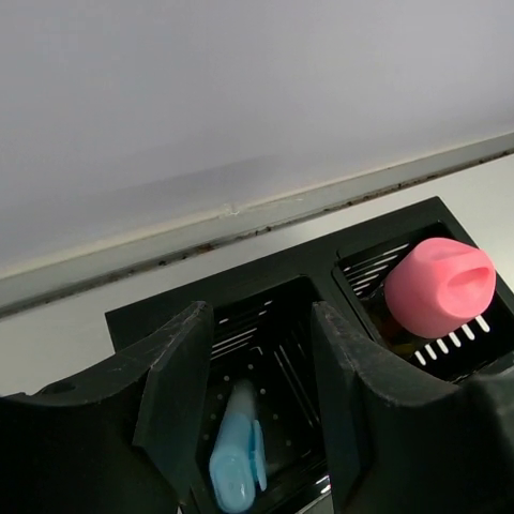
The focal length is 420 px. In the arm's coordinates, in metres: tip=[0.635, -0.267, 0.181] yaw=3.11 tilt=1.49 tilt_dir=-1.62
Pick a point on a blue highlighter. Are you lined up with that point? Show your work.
Blue highlighter: at (235, 471)
Where the gripper would land if lowered straight down: (217, 407)
Gap right in the image ≈ -0.001 m
Gap up in the image ≈ -0.048 m
Image right, in the arm's axes = (cos(yaw), sin(yaw)) = (cos(3.11), sin(3.11)) = (-1.000, 0.032)
Image up, in the arm's axes = (-sin(yaw), cos(yaw)) = (-0.032, -1.000)
Move = gap right × image right + gap up × image up = -0.001 × (-1.000, 0.032) + (-0.048) × (-0.032, -1.000) = (0.003, 0.048) m
Goal = tip + move = (0.635, -0.267) + (0.003, 0.048) = (0.638, -0.219) m
Distance to move = √(0.003² + 0.048²) = 0.048 m
Lined up (within 0.02 m)? 0.048 ≥ 0.02, so no
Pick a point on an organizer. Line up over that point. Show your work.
Organizer: at (263, 299)
Where the gripper would land if lowered straight down: (217, 407)
Gap right in the image ≈ 0.007 m
Gap up in the image ≈ 0.022 m
Image right, in the arm's axes = (cos(yaw), sin(yaw)) = (cos(3.11), sin(3.11)) = (-1.000, 0.032)
Image up, in the arm's axes = (-sin(yaw), cos(yaw)) = (-0.032, -1.000)
Move = gap right × image right + gap up × image up = 0.007 × (-1.000, 0.032) + 0.022 × (-0.032, -1.000) = (-0.008, -0.022) m
Goal = tip + move = (0.635, -0.267) + (-0.008, -0.022) = (0.627, -0.289) m
Distance to move = √((-0.008)² + (-0.022)²) = 0.023 m
Lined up before moving (within 0.02 m)? 0.023 ≥ 0.02, so no
